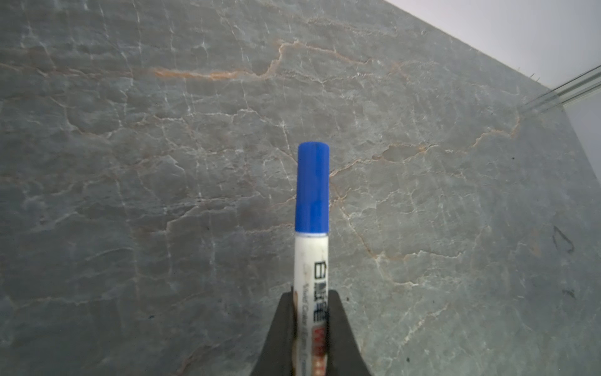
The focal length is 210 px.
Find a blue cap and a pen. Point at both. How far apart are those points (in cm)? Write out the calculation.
Blue cap: pixel (312, 189), depth ≈ 8.3 cm
Pen: pixel (311, 260), depth ≈ 8.0 cm
Difference across the image ≈ 2.5 cm
Depth difference = 8.3 - 8.0 = 0.3 cm
Total distance = √(difference across the image² + depth difference²) = √(2.5² + 0.3²) = 2.5 cm
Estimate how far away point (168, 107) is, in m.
0.134
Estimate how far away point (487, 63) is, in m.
0.352
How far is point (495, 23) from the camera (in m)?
0.327
